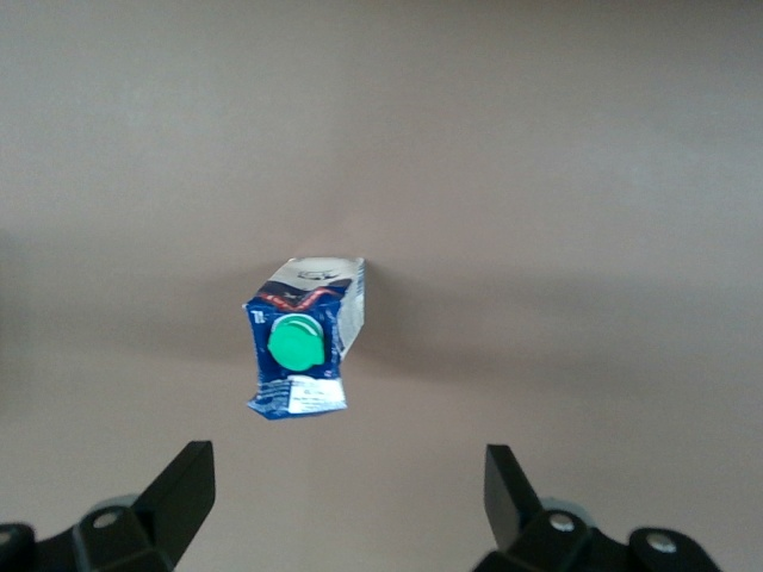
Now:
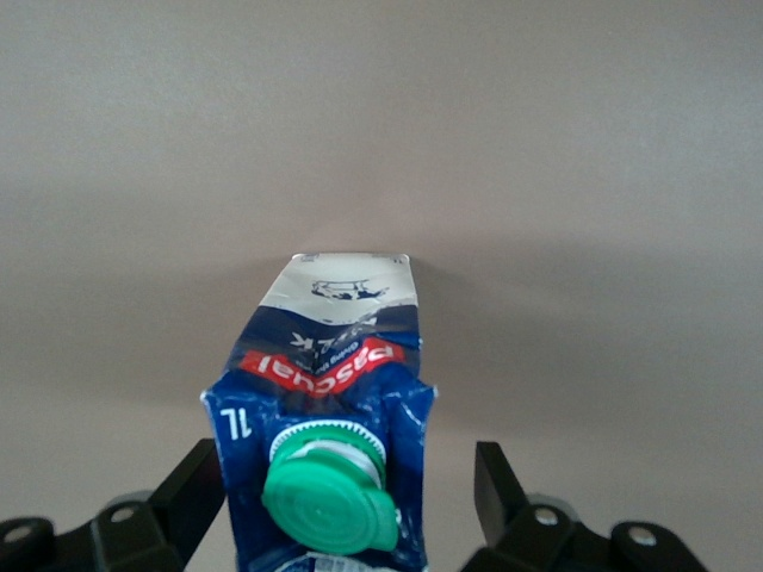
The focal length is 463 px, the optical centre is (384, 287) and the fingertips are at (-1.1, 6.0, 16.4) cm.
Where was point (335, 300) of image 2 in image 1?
[310, 280]
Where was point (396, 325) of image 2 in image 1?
[336, 285]
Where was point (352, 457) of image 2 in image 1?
[306, 327]
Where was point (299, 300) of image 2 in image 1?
[290, 279]
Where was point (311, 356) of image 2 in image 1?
[293, 300]
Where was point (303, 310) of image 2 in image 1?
[291, 283]
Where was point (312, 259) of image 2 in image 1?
[301, 260]
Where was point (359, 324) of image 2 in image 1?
[319, 287]
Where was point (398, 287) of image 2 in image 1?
[346, 273]
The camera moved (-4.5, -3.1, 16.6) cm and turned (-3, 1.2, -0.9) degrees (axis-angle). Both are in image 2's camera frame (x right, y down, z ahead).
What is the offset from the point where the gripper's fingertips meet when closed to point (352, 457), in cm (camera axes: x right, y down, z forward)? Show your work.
Same point in image 1: (306, 327)
Lens distortion: small
Corrected for the turn = (306, 327) rotated by (3, -1.2, 0.9) degrees = (296, 301)
Shift in y = 301 - 457 = -156 px
Pixels from centre = 301 - 287 = 14 px
Depth = (focal length * move down - pixels from centre * move ahead) / shift = (463 * (-3.1) - 14 * 16.6) / (-156) = (-1435.3 - 232.4) / (-156) = -1667.7 / (-156) = 10.7 cm
Right of the camera = (x - centre x) * depth / focal length = (352 - 384) * 10.7 / 463 = -0.7 cm
Down from the camera = (y - centre y) * depth / focal length = (457 - 287) * 10.7 / 463 = 3.9 cm
Offset = (right, down, depth) - fingertips = (-0.7, 3.9, 10.7) - (-1.1, 6.0, 16.4) = (0.4, -2.1, -5.7) cm
Between the fingers? no
